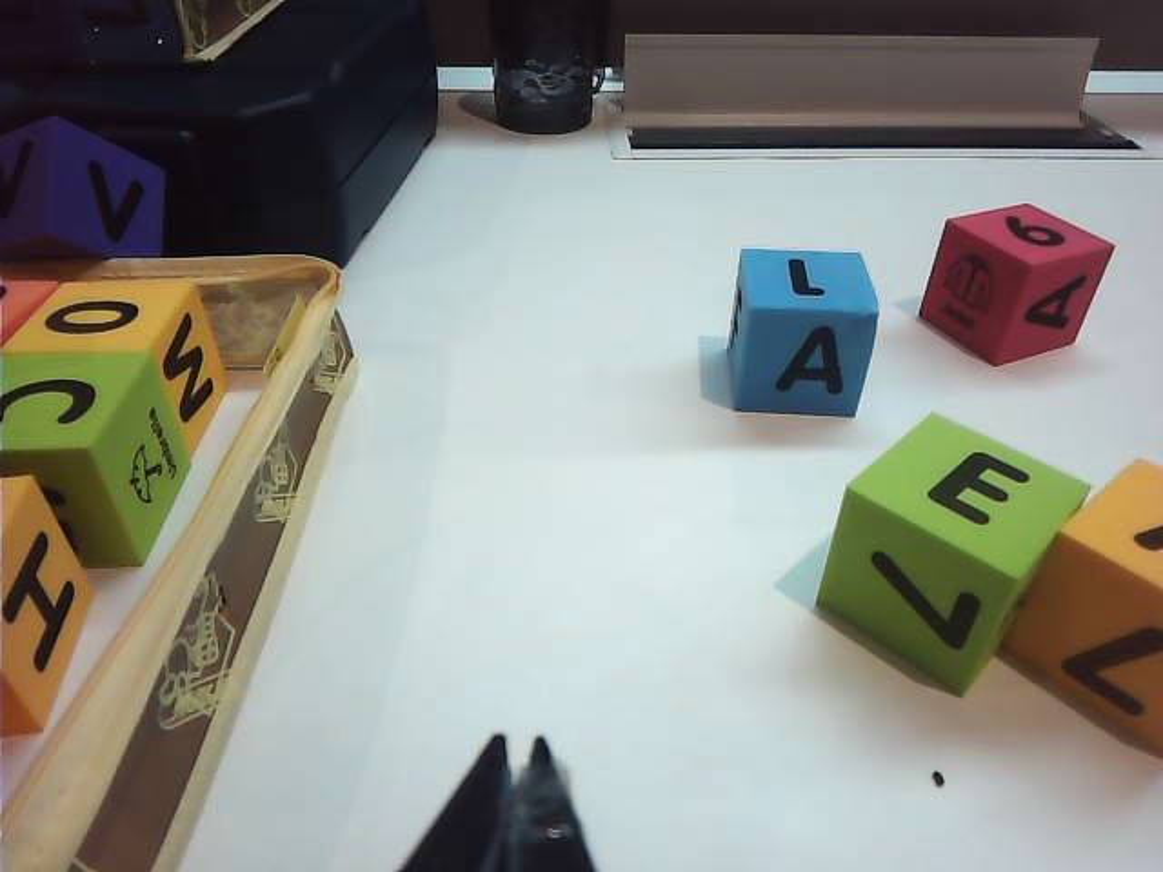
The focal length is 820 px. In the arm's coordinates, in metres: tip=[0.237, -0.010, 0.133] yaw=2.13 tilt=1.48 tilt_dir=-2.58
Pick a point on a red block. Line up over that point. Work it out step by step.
Red block: at (1013, 280)
Where the gripper would land: below the image
Offset right in the image ~ 0.181 m
Offset up in the image ~ 0.276 m
Image right, in the arm's axes = (cos(yaw), sin(yaw)) = (cos(2.13), sin(2.13)) = (-0.531, 0.848)
Image up, in the arm's axes = (-sin(yaw), cos(yaw)) = (-0.848, -0.531)
Move = offset right * image right + offset up * image up = 0.181 * (-0.531, 0.848) + 0.276 * (-0.848, -0.531) = (-0.330, 0.007) m
Target = tip + move = (0.237, -0.010) + (-0.330, 0.007) = (-0.093, -0.003) m
Length of the move = sqrt((-0.330)**2 + 0.007**2) = 0.330 m
Lined up before moving (within 0.02 m)? 0.330 >= 0.02, so no
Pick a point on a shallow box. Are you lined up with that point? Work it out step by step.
Shallow box: at (237, 545)
Where the gripper would land: below the image
Offset right in the image ~ -0.100 m
Offset up in the image ~ 0.124 m
Image right, in the arm's axes = (cos(yaw), sin(yaw)) = (cos(2.13), sin(2.13)) = (-0.531, 0.848)
Image up, in the arm's axes = (-sin(yaw), cos(yaw)) = (-0.848, -0.531)
Move = offset right * image right + offset up * image up = -0.100 * (-0.531, 0.848) + 0.124 * (-0.848, -0.531) = (-0.052, -0.151) m
Target = tip + move = (0.237, -0.010) + (-0.052, -0.151) = (0.185, -0.161) m
Length of the move = sqrt((-0.052)**2 + (-0.151)**2) = 0.160 m
Lined up (within 0.02 m)? 0.160 >= 0.02, so no
